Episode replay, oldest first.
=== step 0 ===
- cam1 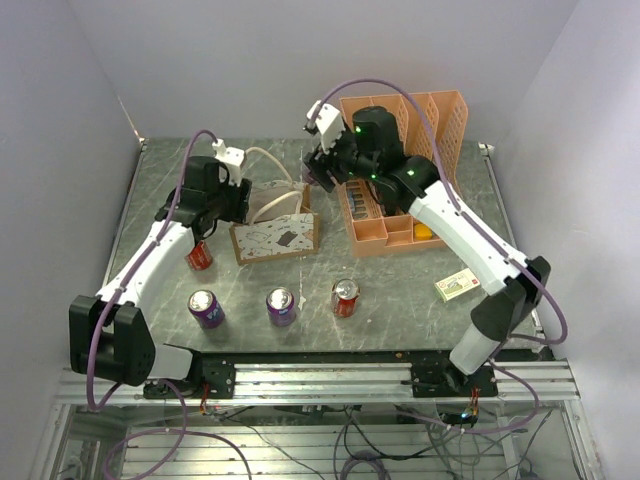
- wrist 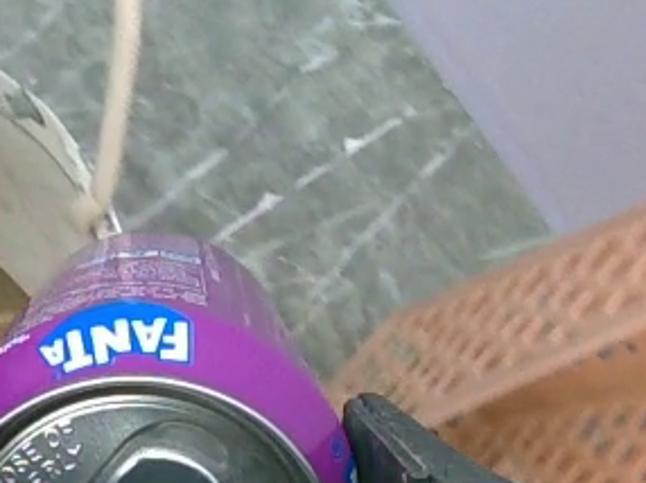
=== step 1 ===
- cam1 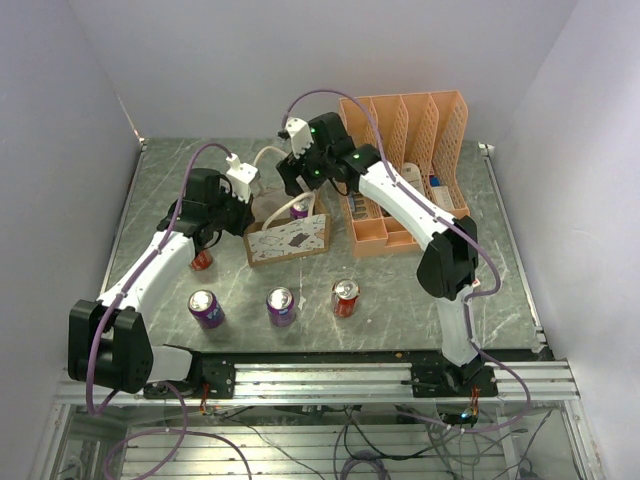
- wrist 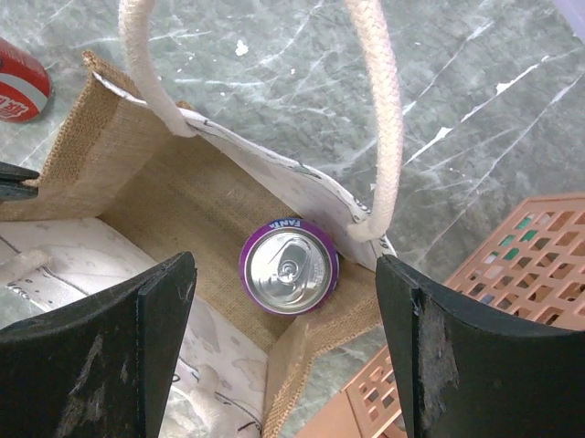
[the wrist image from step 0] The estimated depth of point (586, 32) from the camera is 20.9 inches.
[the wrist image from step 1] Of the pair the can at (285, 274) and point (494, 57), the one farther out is point (494, 57).
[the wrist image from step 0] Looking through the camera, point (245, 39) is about 22.1 inches away.
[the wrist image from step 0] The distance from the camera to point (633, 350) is 17.2 inches.
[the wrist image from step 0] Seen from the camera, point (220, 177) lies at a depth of 20.7 inches.
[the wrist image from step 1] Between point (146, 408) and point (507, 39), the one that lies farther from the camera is point (507, 39).
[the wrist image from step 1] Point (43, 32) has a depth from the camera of 13.2 inches.
